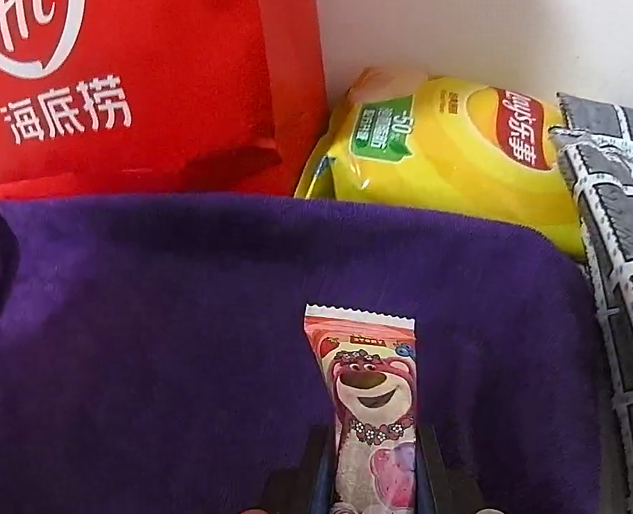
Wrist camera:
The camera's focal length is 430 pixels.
Estimate depth: the surface at (624, 426).
Answer: Somewhere near 0.125 m.
Estimate depth: the surface at (622, 92).
Answer: Somewhere near 0.219 m.
Estimate depth: the surface at (238, 350).
Answer: Somewhere near 0.172 m.
